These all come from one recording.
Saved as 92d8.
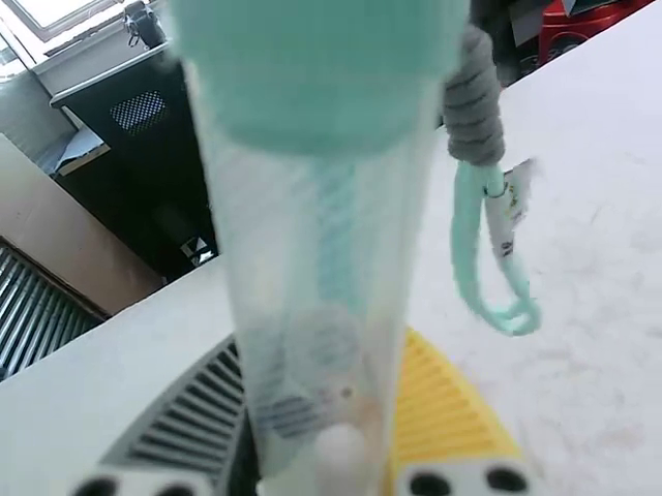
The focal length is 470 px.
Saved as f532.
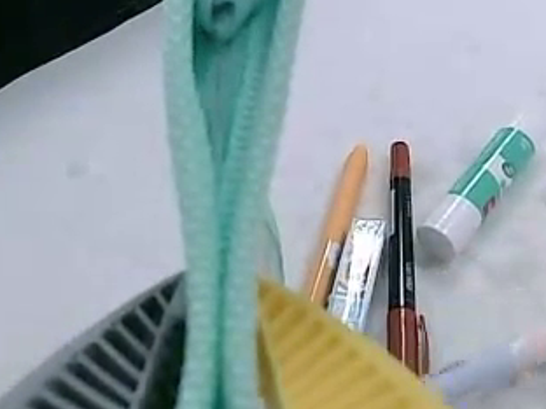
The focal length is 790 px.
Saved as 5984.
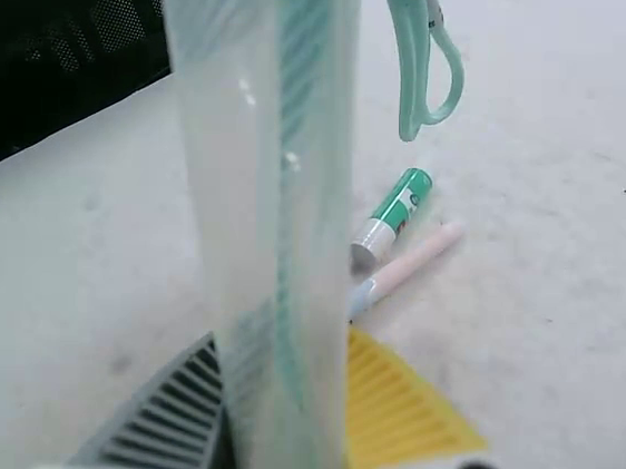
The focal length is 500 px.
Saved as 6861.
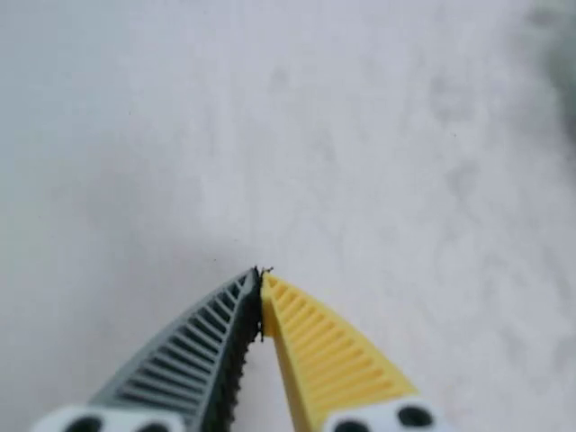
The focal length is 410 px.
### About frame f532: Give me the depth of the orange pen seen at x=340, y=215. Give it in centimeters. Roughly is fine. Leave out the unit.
37

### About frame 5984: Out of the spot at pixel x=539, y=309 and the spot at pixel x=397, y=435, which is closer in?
spot at pixel x=397, y=435

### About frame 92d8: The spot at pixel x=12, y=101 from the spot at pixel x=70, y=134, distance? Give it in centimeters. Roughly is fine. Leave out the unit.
28

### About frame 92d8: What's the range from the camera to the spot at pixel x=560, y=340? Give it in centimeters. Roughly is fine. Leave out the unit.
25

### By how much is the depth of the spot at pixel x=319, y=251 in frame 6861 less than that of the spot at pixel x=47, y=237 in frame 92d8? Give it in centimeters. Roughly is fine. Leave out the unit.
91

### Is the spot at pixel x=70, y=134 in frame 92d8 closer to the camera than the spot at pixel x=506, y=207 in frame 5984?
no

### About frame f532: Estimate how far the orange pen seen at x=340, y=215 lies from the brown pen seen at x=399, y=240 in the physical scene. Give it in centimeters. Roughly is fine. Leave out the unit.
3

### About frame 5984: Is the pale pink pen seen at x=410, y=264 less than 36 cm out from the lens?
yes

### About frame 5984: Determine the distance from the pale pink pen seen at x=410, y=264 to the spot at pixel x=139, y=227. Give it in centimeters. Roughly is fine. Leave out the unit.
19

